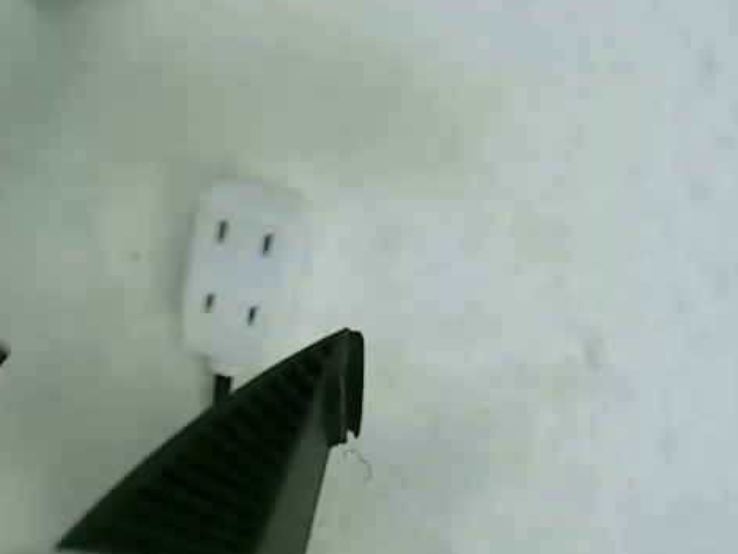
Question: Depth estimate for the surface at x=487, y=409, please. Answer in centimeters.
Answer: The camera is 23.3 cm from the surface at x=487, y=409.

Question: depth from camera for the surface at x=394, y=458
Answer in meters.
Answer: Around 0.245 m.

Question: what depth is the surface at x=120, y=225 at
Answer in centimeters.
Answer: The surface at x=120, y=225 sits about 22.8 cm away.

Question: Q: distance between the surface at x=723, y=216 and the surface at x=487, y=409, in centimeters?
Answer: ~9.2 cm

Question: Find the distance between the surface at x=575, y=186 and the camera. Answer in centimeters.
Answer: About 20.3 cm from the camera.

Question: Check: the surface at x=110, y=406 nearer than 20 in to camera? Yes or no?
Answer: Yes.

